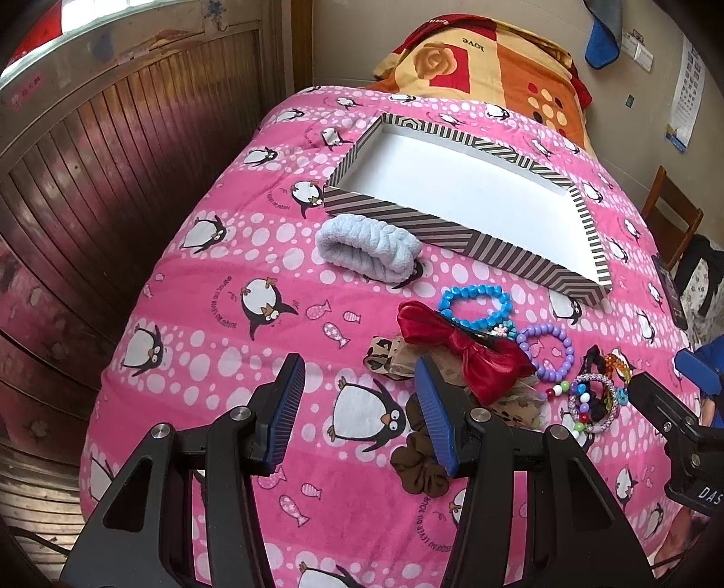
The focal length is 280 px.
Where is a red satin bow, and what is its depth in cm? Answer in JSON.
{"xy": [491, 372], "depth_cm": 15.1}
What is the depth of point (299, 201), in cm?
28.4
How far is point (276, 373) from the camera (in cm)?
19.0
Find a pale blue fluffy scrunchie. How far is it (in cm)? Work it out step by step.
Location: (373, 248)
Opposite edges: (319, 229), (413, 263)
Apparent size = √((413 - 319)² + (263 - 229)²) = 100 px
True size ≈ 8.0 cm
Depth = focal length × true size / apparent size = 280 × 8.0 / 100 = 22.4 cm
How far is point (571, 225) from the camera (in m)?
0.305
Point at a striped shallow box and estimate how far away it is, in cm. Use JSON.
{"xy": [431, 229], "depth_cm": 24.6}
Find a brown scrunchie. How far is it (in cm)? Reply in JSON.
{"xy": [416, 464], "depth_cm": 14.8}
